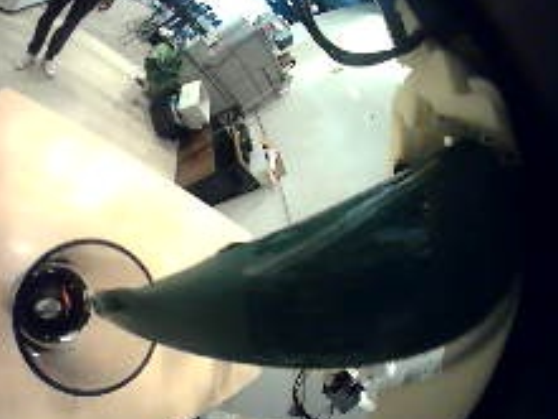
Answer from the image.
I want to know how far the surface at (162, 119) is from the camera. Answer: 151.3 cm
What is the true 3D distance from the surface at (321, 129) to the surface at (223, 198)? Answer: 115.9 cm
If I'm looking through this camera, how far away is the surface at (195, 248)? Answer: 56.2 cm
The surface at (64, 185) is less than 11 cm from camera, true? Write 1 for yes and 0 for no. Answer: 0
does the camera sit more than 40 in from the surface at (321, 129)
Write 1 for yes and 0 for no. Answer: 1
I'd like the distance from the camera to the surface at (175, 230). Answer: 49.0 cm
